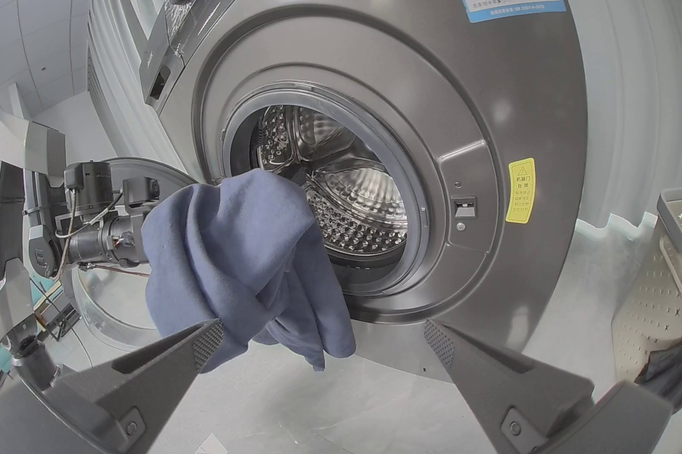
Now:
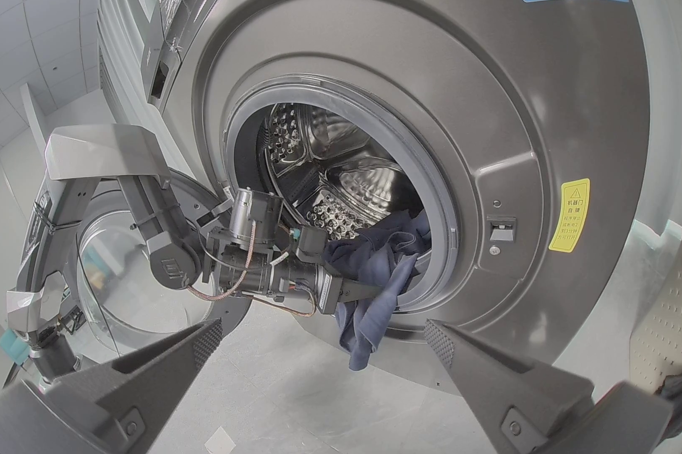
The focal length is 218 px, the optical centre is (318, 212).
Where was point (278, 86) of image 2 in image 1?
[274, 90]
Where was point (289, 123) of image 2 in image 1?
[278, 126]
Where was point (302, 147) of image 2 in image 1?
[290, 150]
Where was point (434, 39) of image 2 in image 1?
[401, 54]
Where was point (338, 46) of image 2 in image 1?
[326, 58]
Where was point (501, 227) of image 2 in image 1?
[464, 205]
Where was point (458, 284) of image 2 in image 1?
[433, 261]
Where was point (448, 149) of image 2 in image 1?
[415, 141]
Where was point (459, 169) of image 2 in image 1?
[425, 157]
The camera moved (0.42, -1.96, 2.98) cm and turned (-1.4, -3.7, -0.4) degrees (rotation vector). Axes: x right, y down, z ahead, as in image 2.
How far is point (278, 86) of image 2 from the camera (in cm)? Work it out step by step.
Same point in image 1: (274, 90)
Lens distortion: too large to triangulate
Estimated depth ≈ 17.3 cm
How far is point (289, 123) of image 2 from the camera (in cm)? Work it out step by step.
Same point in image 1: (278, 126)
Lens distortion: small
Corrected for the turn = (278, 126) rotated by (1.4, 3.7, 0.4) degrees = (293, 120)
Disparity in x = 293 − 289 = 4 px, too small to triangulate
Estimated depth ≈ 54.0 cm
